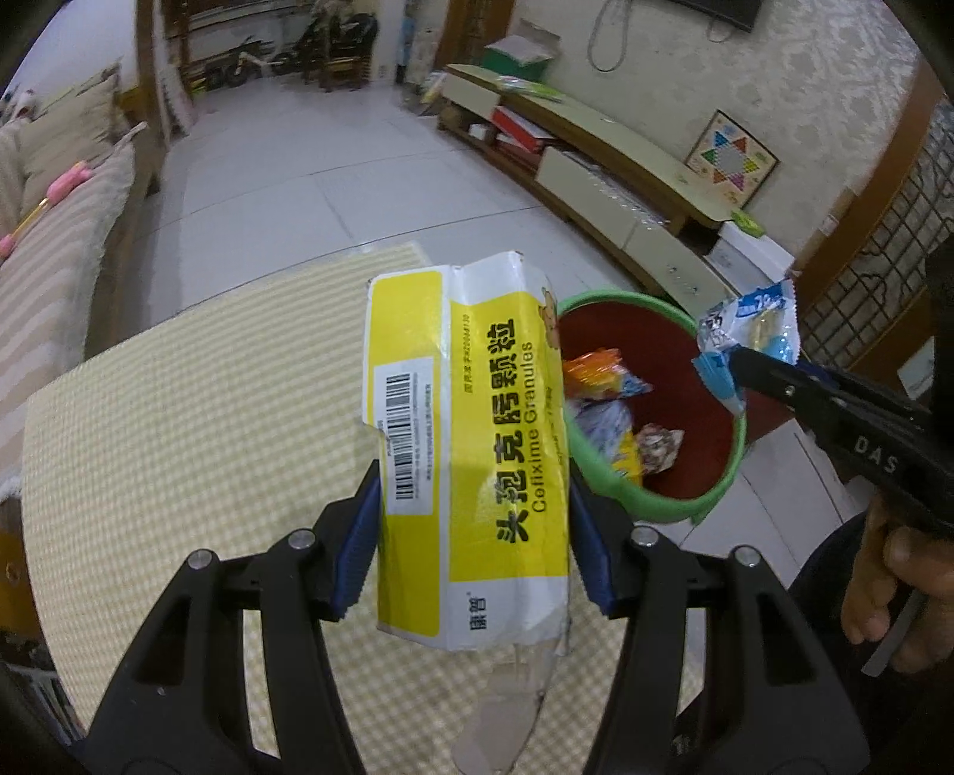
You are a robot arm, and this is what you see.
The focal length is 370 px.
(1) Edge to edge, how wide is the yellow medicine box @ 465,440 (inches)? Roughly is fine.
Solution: 2 in
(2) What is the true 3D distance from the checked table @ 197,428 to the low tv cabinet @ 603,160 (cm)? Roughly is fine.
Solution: 132 cm
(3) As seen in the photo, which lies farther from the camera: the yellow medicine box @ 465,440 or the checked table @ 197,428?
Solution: the checked table
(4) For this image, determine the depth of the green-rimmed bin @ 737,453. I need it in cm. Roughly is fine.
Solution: 28 cm
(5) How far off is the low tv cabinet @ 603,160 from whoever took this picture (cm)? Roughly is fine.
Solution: 106 cm
